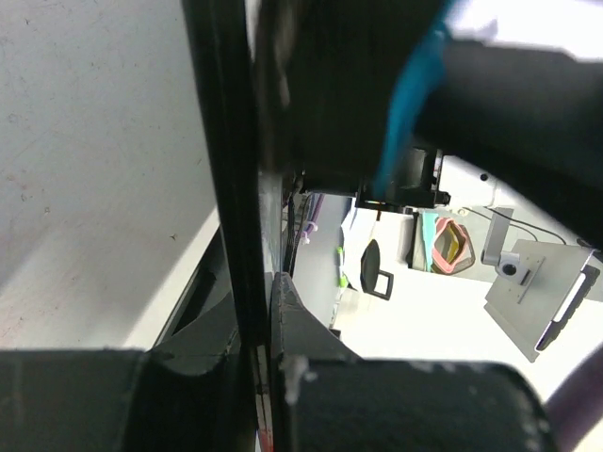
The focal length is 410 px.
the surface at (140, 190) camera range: 20.1 centimetres
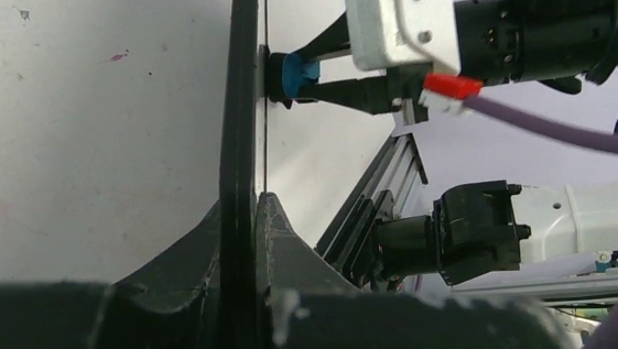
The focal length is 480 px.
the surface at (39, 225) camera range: 19.4 centimetres
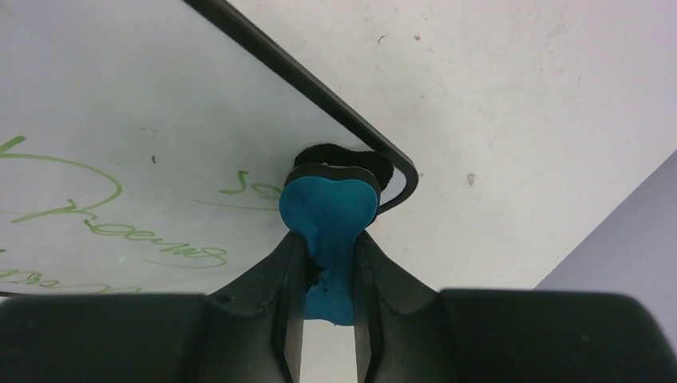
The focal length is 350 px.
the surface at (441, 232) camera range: 31.7 centimetres
